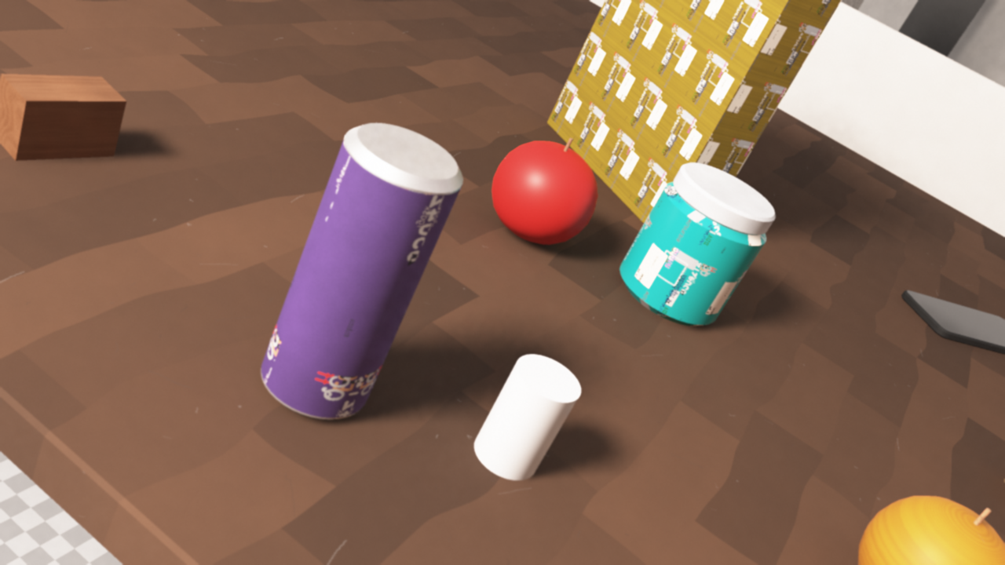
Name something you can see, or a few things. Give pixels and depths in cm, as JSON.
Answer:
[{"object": "block", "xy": [59, 116], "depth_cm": 50.8}, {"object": "can", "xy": [359, 269], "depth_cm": 38.7}]

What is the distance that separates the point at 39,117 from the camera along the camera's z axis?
500 mm

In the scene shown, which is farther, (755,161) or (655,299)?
(755,161)

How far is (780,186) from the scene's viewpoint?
1.10 m

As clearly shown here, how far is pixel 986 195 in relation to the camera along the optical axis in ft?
4.51

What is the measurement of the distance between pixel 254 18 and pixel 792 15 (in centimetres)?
46.8

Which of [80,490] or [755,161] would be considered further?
[755,161]

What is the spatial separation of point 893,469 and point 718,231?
0.655 ft

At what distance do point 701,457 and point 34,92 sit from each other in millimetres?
424

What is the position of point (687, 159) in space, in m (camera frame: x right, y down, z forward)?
(0.155, -0.103, 0.776)

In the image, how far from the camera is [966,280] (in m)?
1.09

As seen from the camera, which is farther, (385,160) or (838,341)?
(838,341)

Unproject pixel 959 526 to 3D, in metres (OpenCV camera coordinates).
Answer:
(0.226, 0.121, 0.458)

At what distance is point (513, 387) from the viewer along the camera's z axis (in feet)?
1.44

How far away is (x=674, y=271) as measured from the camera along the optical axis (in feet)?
2.14

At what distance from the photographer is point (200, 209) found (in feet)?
1.78

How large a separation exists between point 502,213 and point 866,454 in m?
0.30

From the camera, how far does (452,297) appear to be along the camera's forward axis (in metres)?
0.57
